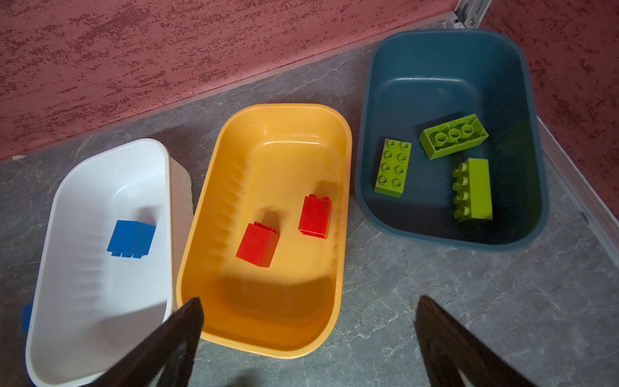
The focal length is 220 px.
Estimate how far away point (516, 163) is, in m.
0.220
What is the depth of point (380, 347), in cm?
22.7
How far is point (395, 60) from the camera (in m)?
0.297
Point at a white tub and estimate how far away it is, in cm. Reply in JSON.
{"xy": [100, 285], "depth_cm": 29.3}
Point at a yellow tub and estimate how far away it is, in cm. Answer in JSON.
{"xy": [274, 301], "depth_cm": 25.5}
